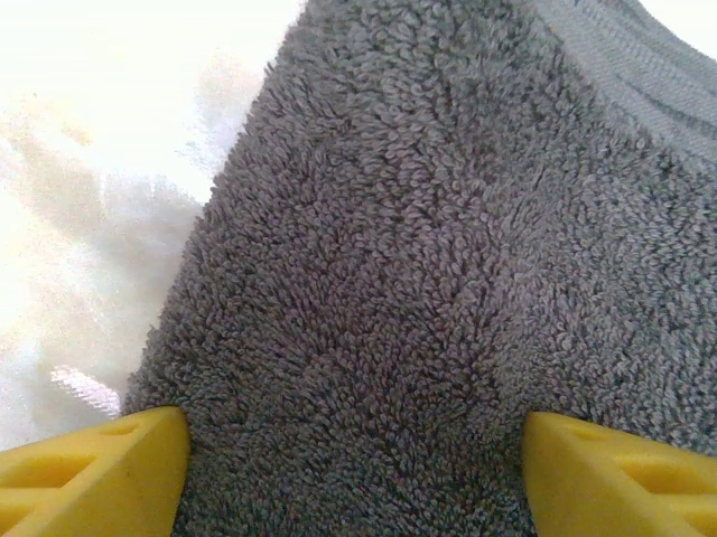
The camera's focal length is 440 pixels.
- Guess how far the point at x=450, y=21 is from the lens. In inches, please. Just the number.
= 3.8
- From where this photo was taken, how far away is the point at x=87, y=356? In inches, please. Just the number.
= 4.4
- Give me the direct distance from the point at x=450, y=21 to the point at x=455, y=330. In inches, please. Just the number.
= 2.7
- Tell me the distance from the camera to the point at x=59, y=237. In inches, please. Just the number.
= 4.2
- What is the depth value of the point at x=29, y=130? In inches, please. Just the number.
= 4.1
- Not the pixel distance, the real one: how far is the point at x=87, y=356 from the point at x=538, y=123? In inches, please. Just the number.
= 4.9
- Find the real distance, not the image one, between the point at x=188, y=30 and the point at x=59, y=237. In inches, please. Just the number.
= 2.4
